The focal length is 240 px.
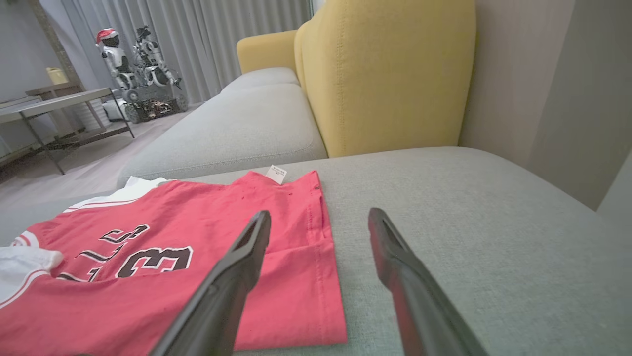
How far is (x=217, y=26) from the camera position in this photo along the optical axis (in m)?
3.071

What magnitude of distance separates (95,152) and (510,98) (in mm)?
2760

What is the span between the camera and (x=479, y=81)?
0.496 metres

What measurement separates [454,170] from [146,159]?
2.338 ft

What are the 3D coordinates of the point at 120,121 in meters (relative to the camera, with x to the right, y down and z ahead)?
(-2.458, -0.964, 2.978)

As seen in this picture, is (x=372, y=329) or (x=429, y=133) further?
(x=429, y=133)

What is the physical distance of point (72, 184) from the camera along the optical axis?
1480 millimetres

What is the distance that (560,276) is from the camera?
0.198 metres

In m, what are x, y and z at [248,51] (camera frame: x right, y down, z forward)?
(-0.719, -1.556, 2.555)

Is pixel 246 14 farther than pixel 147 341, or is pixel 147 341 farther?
pixel 246 14

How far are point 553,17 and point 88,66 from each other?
4.309m

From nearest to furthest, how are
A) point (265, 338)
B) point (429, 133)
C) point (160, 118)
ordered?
point (265, 338), point (429, 133), point (160, 118)

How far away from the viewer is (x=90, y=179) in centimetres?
152.8

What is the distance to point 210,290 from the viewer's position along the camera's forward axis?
70mm

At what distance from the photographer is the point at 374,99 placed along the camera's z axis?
1.642 feet

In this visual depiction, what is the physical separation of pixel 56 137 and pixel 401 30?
319.7 cm

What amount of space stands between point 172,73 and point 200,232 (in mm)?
3557

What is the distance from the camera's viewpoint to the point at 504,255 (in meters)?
0.220

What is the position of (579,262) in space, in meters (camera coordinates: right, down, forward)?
(0.236, 0.058, 0.207)

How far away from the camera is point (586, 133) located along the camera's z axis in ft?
1.353

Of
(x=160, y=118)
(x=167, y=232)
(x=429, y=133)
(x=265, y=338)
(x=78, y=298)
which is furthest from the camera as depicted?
(x=160, y=118)

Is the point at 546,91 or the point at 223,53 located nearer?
the point at 546,91

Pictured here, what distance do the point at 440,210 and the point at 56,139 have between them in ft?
10.861
